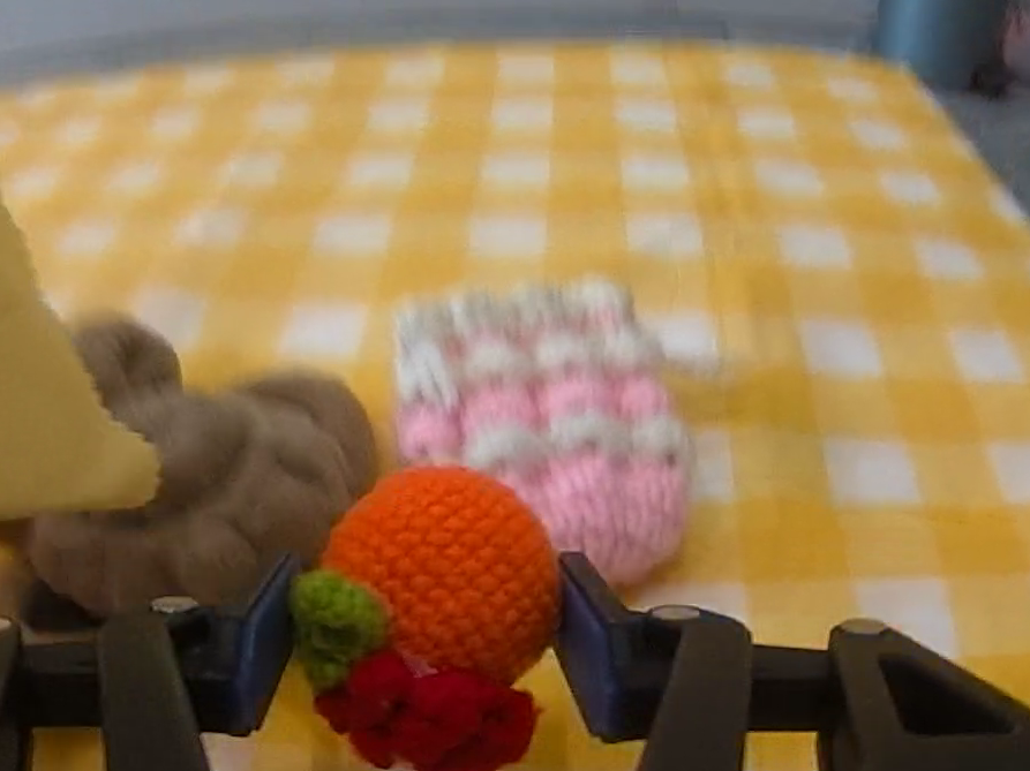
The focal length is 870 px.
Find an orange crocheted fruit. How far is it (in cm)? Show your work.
Pixel: (450, 549)
Opposite edges: (389, 632), (529, 509)
Span in the image = sqrt((529 - 389)^2 + (632 - 509)^2) = 186 px
Actual span ≈ 2.5 cm
Distance from the camera = focal length * actual span / span in the image = 870 * 2.5 / 186 = 11.7 cm
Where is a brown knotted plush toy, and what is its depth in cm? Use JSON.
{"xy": [264, 461], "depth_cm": 19.3}
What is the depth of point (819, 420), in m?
0.25
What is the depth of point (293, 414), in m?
0.22
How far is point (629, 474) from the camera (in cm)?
21.0
